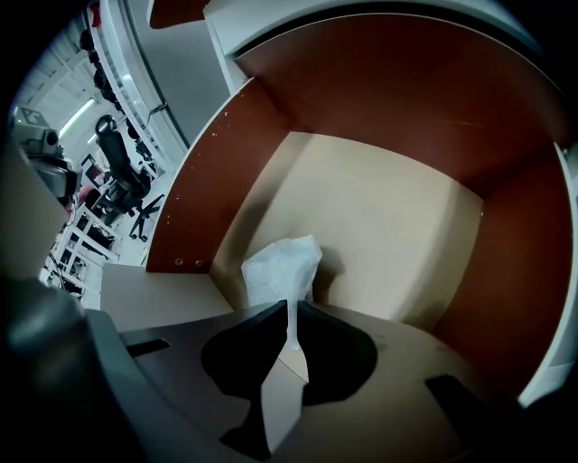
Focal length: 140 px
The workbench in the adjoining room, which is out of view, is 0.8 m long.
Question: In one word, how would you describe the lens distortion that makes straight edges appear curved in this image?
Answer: Fisheye

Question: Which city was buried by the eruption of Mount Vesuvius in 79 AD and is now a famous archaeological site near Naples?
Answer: The city was Pompeii.

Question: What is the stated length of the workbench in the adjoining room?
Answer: 0.8 m

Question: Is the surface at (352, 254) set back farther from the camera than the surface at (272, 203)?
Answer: no

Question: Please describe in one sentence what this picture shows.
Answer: A wide-angle view from a gripper shows a crumpled white item at the gripper's tips above an open compartment with reddish-brown sides and a beige base, with a black office chair in a bright room in the background.

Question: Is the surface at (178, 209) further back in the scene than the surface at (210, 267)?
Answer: no

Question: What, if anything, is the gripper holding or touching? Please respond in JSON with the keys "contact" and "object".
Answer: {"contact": true, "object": "crumpled white tissue-like material"}

